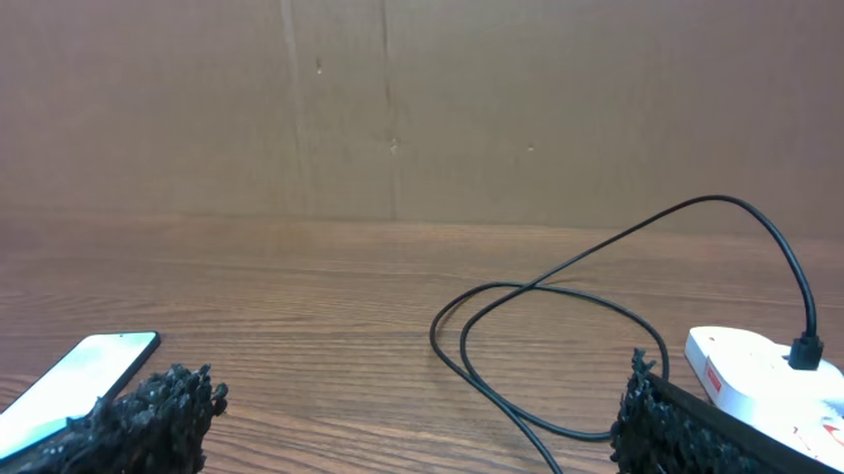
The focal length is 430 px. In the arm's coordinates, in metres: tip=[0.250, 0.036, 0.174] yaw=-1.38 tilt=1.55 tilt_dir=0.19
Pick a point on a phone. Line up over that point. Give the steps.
Phone: at (95, 369)
Spot straight below the gripper: below the picture
Error right in the picture ≈ -0.293 m
Error up in the picture ≈ 0.212 m
Picture right, in the arm's axes = (cos(yaw), sin(yaw)) = (cos(-1.38), sin(-1.38)) = (0.190, -0.982)
Picture up, in the arm's axes = (-sin(yaw), cos(yaw)) = (0.982, 0.190)
Move = error right × picture right + error up × picture up = -0.293 × (0.190, -0.982) + 0.212 × (0.982, 0.190) = (0.153, 0.328) m
Goal = tip + move = (0.250, 0.036) + (0.153, 0.328) = (0.403, 0.364) m
Length of the move = √(0.153² + 0.328²) = 0.362 m
Lined up before the move (within 0.02 m)? 0.362 ≥ 0.02, so no
